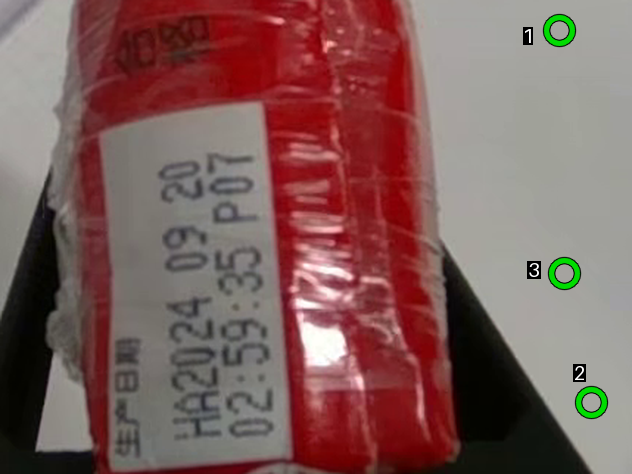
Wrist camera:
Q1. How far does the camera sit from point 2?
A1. about 28.2 cm

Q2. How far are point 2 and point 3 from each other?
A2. about 3.8 cm

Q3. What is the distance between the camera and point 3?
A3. about 29.5 cm

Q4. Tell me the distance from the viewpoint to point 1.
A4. about 32.4 cm

